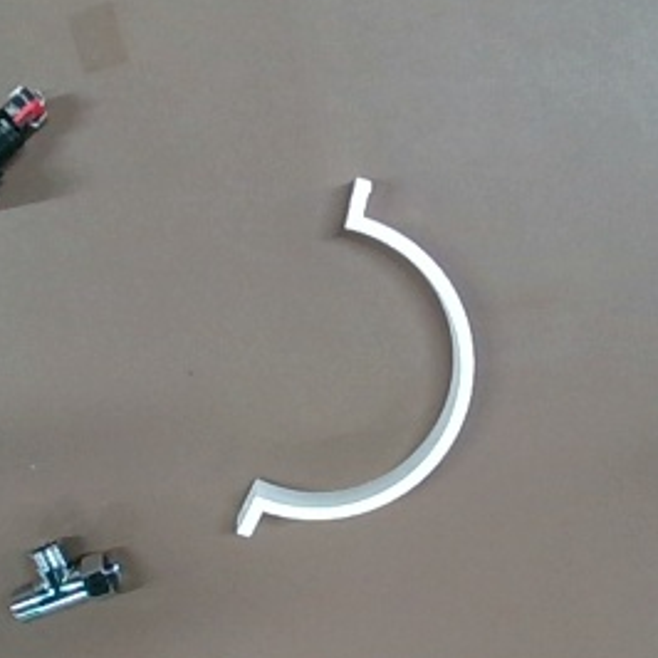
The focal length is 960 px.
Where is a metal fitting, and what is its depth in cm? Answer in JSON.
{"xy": [63, 587], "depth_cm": 51.8}
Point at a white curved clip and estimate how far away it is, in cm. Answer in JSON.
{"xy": [268, 500], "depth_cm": 50.7}
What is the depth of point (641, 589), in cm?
54.0
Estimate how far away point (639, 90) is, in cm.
48.6
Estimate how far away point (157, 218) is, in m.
0.495
